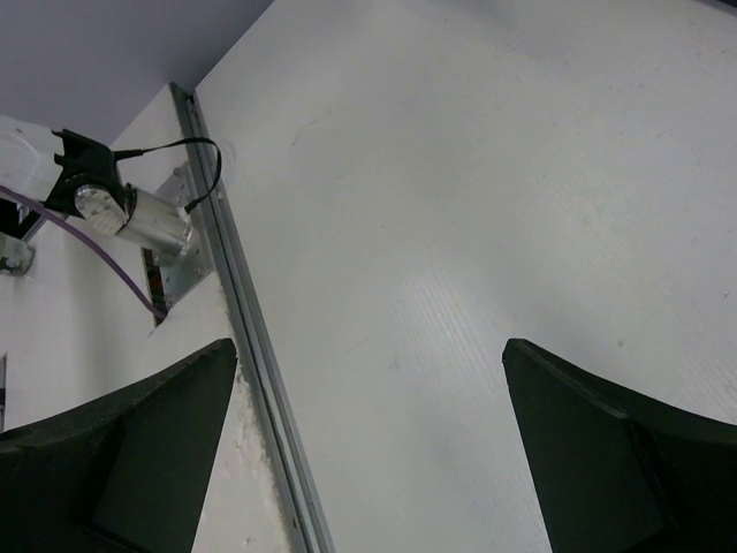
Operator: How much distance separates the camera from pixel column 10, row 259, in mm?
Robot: The depth is 808 mm.
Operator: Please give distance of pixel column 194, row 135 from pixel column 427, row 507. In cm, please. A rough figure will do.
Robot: About 59 cm apart.
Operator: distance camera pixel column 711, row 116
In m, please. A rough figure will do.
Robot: Estimated at 0.30 m.
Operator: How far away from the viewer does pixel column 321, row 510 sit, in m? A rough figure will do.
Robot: That's 0.38 m.
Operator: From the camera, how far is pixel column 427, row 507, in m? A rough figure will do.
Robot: Roughly 0.33 m.
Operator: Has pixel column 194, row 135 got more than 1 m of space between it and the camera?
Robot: no
